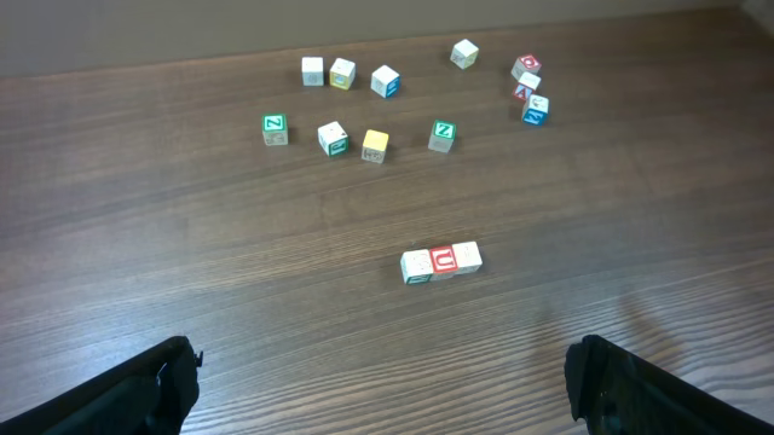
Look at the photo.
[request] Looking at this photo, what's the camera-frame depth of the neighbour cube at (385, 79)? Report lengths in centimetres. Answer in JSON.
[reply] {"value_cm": 58.1}
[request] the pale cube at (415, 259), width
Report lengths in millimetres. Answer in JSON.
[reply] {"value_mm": 34}
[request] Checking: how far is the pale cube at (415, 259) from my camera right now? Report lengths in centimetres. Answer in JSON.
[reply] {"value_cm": 45.5}
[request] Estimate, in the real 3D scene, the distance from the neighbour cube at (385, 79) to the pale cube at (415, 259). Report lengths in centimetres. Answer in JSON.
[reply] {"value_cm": 28.6}
